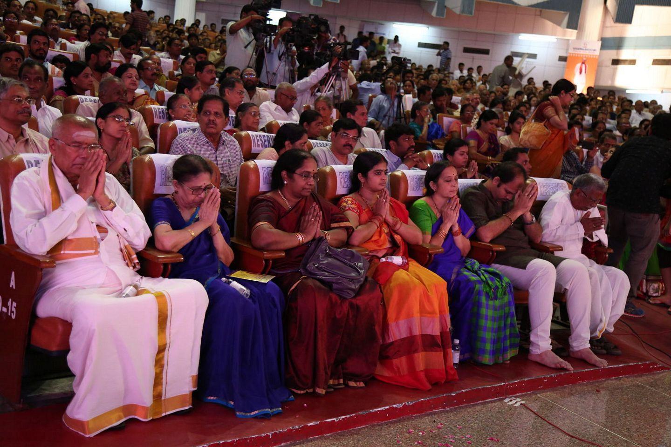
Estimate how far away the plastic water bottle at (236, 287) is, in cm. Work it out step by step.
Opposite edges: (223, 277), (249, 297)
Real span: about 13.9 cm
Span in pixels = sqrt((249 - 223)^2 + (297 - 277)^2) = 33 px
Focal length: about 620 px
Distance from the camera = focal length * real span / span in pixels = 620 * 13.9 / 33 = 261.2 cm
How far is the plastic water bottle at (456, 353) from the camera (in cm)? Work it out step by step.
Opposite edges: (456, 338), (456, 367)
Real span: about 15.5 cm
Span in pixels = 367 - 338 = 29 px
Distance from the camera = focal length * real span / span in pixels = 620 * 15.5 / 29 = 331.4 cm
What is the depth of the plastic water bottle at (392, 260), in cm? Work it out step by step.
Opposite edges: (380, 258), (406, 263)
Real span: about 14.1 cm
Span in pixels = sqrt((406 - 380)^2 + (263 - 258)^2) = 26 px
Distance from the camera = focal length * real span / span in pixels = 620 * 14.1 / 26 = 336.2 cm
